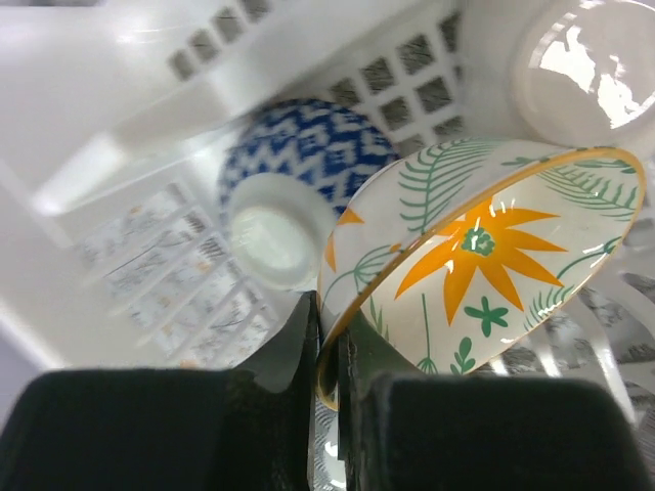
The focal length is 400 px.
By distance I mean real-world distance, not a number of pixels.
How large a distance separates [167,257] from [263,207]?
0.361ft

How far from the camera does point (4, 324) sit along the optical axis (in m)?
0.195

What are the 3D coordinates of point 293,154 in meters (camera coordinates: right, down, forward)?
(-0.019, -0.047, 0.197)

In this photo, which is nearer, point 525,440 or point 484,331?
point 525,440

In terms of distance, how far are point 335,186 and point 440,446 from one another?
168 millimetres

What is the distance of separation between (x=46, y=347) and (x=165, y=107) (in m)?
0.137

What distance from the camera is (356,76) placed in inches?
7.77

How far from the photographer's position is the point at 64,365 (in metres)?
0.207

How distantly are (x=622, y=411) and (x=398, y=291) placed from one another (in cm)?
13.2

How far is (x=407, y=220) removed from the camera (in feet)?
0.335

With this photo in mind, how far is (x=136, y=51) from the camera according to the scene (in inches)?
8.87

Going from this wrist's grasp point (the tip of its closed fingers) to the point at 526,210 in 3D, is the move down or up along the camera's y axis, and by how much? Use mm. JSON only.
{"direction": "up", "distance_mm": 35}

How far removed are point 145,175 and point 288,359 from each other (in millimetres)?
222

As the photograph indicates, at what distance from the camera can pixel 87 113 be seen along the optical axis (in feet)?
0.713

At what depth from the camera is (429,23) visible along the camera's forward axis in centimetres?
17.2

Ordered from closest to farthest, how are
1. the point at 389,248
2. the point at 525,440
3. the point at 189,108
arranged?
the point at 525,440
the point at 389,248
the point at 189,108

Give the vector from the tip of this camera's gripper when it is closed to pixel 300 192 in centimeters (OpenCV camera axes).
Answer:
(-1.4, -4.7, 4.5)

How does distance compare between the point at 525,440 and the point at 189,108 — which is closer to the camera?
the point at 525,440

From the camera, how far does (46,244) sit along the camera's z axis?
0.706 ft

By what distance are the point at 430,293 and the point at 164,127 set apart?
0.453 feet

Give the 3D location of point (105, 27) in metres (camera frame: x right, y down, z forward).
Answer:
(-0.128, -0.127, 0.225)

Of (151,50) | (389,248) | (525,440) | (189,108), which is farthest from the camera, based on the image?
(151,50)

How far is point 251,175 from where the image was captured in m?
0.203

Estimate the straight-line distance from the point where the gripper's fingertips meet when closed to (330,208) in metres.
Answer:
0.060

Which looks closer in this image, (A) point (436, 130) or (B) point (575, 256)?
(B) point (575, 256)

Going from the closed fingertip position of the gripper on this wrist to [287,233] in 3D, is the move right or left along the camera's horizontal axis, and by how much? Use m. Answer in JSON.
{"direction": "left", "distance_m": 0.021}

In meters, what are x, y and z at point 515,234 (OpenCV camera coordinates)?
(0.076, -0.007, 0.164)
